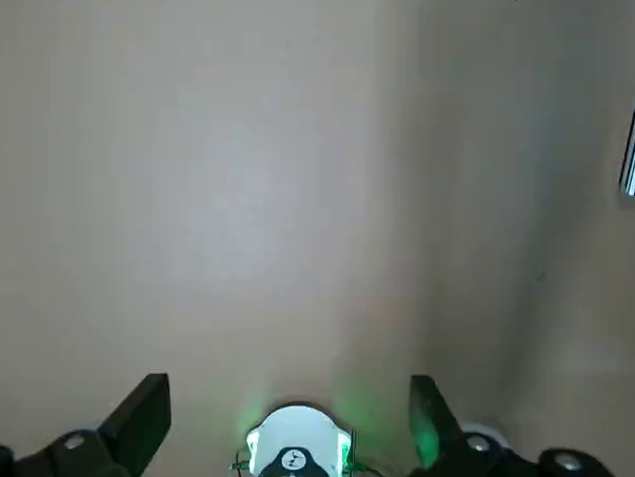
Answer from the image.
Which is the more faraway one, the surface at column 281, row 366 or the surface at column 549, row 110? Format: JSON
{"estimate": "surface at column 281, row 366"}
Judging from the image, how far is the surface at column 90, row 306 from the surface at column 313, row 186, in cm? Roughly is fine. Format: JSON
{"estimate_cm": 42}
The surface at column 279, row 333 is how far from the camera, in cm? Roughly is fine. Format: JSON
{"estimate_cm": 68}
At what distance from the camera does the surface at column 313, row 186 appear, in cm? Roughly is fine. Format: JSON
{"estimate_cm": 61}
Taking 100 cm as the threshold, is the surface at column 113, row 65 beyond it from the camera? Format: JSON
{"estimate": false}
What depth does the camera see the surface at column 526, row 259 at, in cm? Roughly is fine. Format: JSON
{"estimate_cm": 63}
